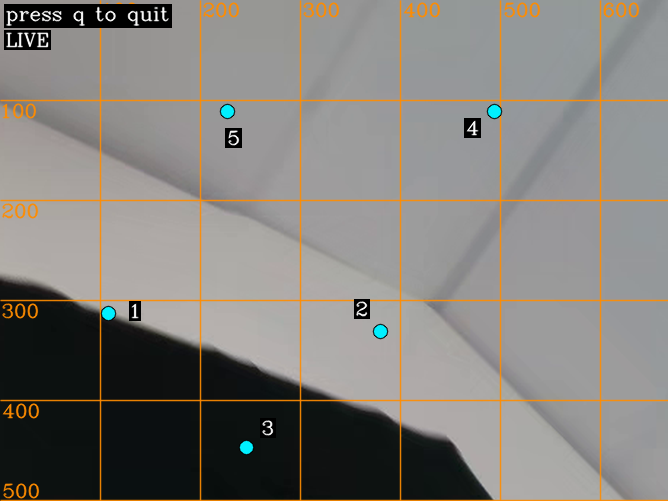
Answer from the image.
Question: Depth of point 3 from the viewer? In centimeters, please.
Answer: 56.9 cm

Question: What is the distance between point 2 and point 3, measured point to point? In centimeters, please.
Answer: 49.2 cm

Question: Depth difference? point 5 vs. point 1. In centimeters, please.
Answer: 44.7 cm

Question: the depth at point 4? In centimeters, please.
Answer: 127.0 cm

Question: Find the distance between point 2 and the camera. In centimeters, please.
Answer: 104.7 cm

